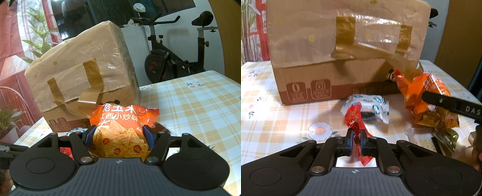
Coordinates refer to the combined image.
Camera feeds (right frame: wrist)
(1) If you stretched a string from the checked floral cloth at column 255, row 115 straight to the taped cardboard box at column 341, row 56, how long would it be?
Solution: 20.4 centimetres
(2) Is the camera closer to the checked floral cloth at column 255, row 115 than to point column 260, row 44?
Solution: yes
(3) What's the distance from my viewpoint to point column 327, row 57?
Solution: 18.8 centimetres
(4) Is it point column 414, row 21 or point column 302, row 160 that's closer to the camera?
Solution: point column 302, row 160
